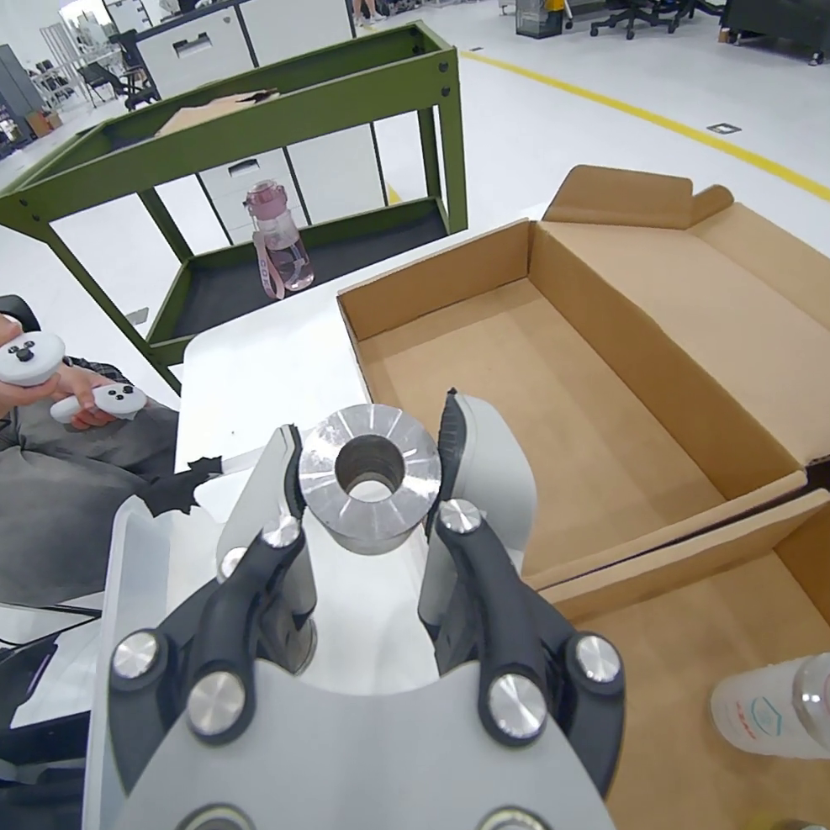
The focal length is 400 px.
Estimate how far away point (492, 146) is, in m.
2.019
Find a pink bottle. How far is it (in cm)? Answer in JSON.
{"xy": [278, 238], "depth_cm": 80.3}
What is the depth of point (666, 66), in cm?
224.8
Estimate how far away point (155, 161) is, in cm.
54.9
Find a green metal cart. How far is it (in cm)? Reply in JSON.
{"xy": [450, 134], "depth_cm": 52.2}
